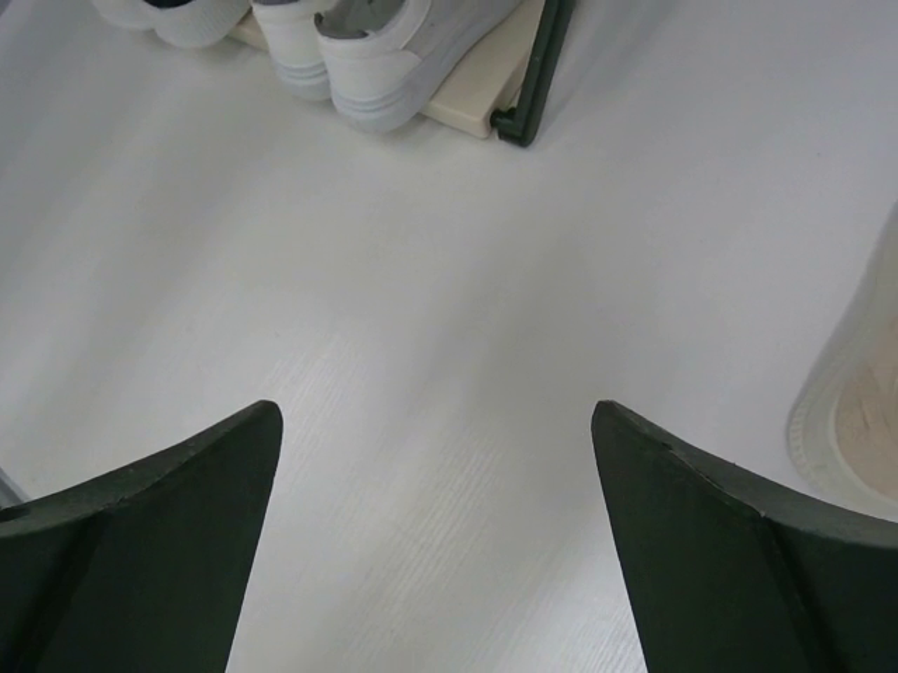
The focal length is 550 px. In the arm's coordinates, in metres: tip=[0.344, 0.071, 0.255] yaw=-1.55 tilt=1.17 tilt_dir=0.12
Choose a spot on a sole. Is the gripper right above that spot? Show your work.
Sole: pixel (815, 452)
Going straight down, the gripper lands at: (516, 467)
Error right in the picture ~ 0.172 m
Error up in the picture ~ 0.005 m
Picture right, in the arm's axes = (cos(yaw), sin(yaw)) = (cos(-1.55), sin(-1.55)) = (0.021, -1.000)
Picture up, in the arm's axes = (-sin(yaw), cos(yaw)) = (1.000, 0.021)
Move = error right * picture right + error up * picture up = 0.172 * (0.021, -1.000) + 0.005 * (1.000, 0.021) = (0.009, -0.172) m
Target = tip + move = (0.344, 0.071) + (0.009, -0.172) = (0.353, -0.101) m
Length of the move = sqrt(0.009**2 + (-0.172)**2) = 0.172 m
Lined up (within 0.02 m)? 0.172 >= 0.02, so no
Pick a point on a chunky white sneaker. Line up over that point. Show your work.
Chunky white sneaker: pixel (390, 52)
Going straight down, the gripper lands at: (516, 467)
Error right in the picture ~ -0.067 m
Error up in the picture ~ 0.269 m
Picture right, in the arm's axes = (cos(yaw), sin(yaw)) = (cos(-1.55), sin(-1.55)) = (0.021, -1.000)
Picture up, in the arm's axes = (-sin(yaw), cos(yaw)) = (1.000, 0.021)
Move = error right * picture right + error up * picture up = -0.067 * (0.021, -1.000) + 0.269 * (1.000, 0.021) = (0.268, 0.073) m
Target = tip + move = (0.344, 0.071) + (0.268, 0.073) = (0.612, 0.144) m
Length of the move = sqrt(0.268**2 + 0.073**2) = 0.278 m
Lined up to begin with (within 0.02 m)? 0.278 >= 0.02, so no
